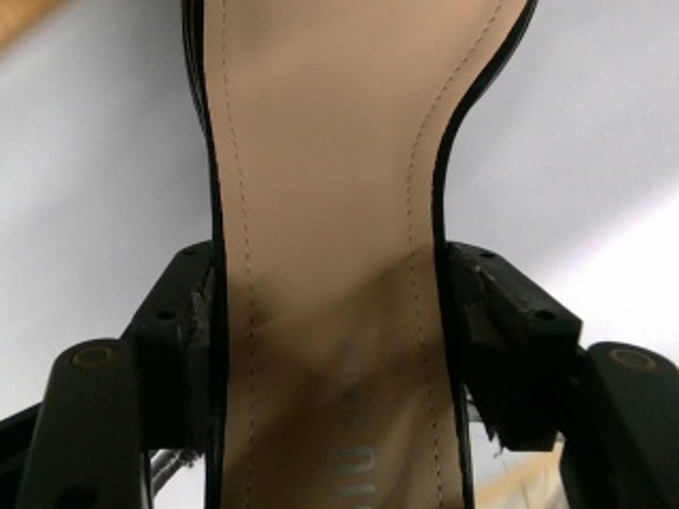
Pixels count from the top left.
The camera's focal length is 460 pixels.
Operator: From where the camera sits, does the spot at pixel column 249, row 204 lie nearer than the spot at pixel column 476, row 132?
Robot: yes
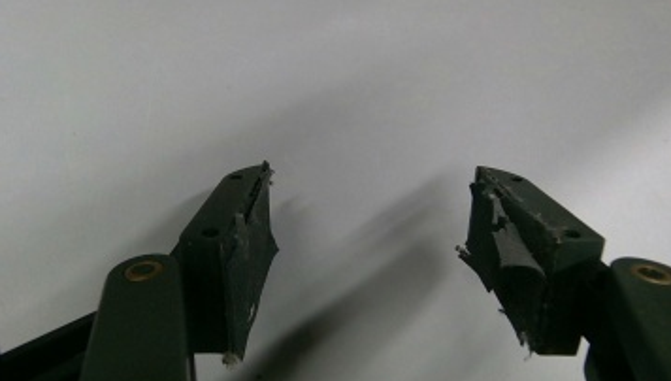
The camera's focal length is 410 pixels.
Operator: From where the camera sits, does the spot at pixel column 332, row 265 lie nearer than the spot at pixel column 551, row 261?
Robot: no
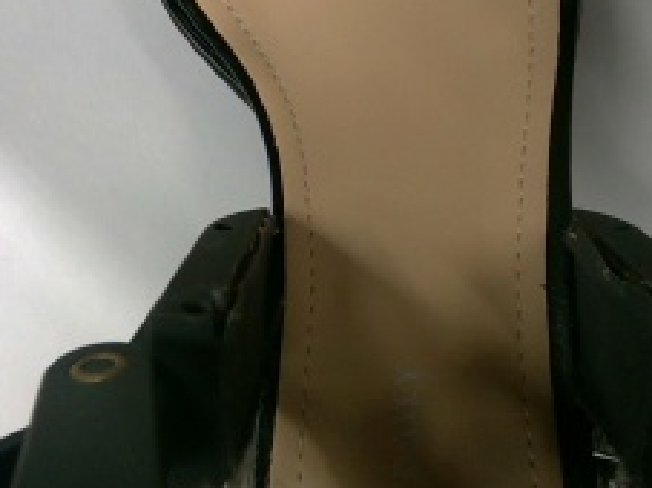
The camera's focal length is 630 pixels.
Operator: From where the camera sits, does the spot at pixel column 61, row 403 lie nearer than the spot at pixel column 305, row 245?
Robot: yes
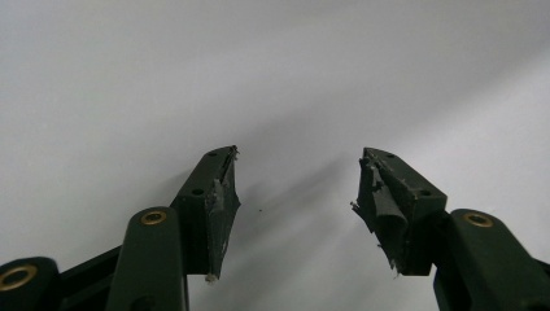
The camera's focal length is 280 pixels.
Operator: From where the camera sits, does the spot at pixel column 353, row 277 lie nearer than the spot at pixel column 522, row 106?
Robot: yes
